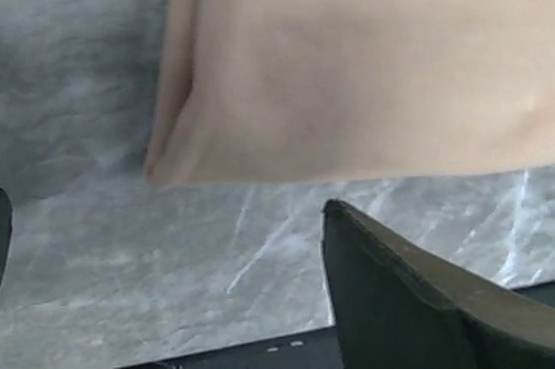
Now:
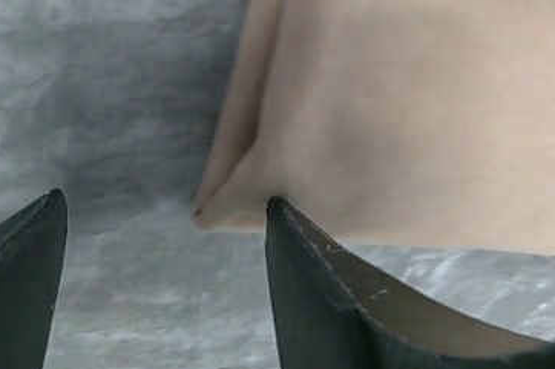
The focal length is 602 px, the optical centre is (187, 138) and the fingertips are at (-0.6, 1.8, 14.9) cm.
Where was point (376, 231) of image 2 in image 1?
[308, 168]
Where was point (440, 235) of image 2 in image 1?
[367, 166]
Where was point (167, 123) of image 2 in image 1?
[99, 79]
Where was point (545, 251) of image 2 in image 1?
[466, 172]
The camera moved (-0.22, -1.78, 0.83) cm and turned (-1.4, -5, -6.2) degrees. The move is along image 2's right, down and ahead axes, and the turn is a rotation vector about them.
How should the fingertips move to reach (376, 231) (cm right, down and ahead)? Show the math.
In image 1: (308, 168)
Lens distortion: small
Corrected for the turn = (308, 168) rotated by (1.4, 5, 6.2) degrees = (360, 170)
Shift in y = 170 - 231 = -61 px
Pixels from centre = 170 - 138 = 32 px
Depth = (focal length * move down - pixels from centre * move ahead) / shift = (602 * (-1.78) - 32 * 0.83) / (-61) = (-1071.56 - 26.56) / (-61) = -1098.12 / (-61) = 18.0 cm
Right of the camera = (x - centre x) * depth / focal length = (376 - 187) * 18.0 / 602 = 5.7 cm
Down from the camera = (y - centre y) * depth / focal length = (231 - 138) * 18.0 / 602 = 2.8 cm
Offset = (right, down, depth) - fingertips = (5.7, 2.8, 18.0) - (-0.6, 1.8, 14.9) = (6.3, 1.0, 3.1) cm
Between the fingers? no
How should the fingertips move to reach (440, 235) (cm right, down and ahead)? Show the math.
In image 1: (367, 166)
Lens distortion: small
Corrected for the turn = (367, 166) rotated by (1.4, 5, 6.2) degrees = (422, 175)
Shift in y = 175 - 235 = -60 px
Pixels from centre = 175 - 138 = 37 px
Depth = (focal length * move down - pixels from centre * move ahead) / shift = (602 * (-1.78) - 37 * 0.83) / (-60) = (-1071.56 - 30.71) / (-60) = -1102.27 / (-60) = 18.4 cm
Right of the camera = (x - centre x) * depth / focal length = (440 - 187) * 18.4 / 602 = 7.7 cm
Down from the camera = (y - centre y) * depth / focal length = (235 - 138) * 18.4 / 602 = 3.0 cm
Offset = (right, down, depth) - fingertips = (7.7, 3.0, 18.4) - (-0.6, 1.8, 14.9) = (8.3, 1.2, 3.5) cm
Between the fingers? no
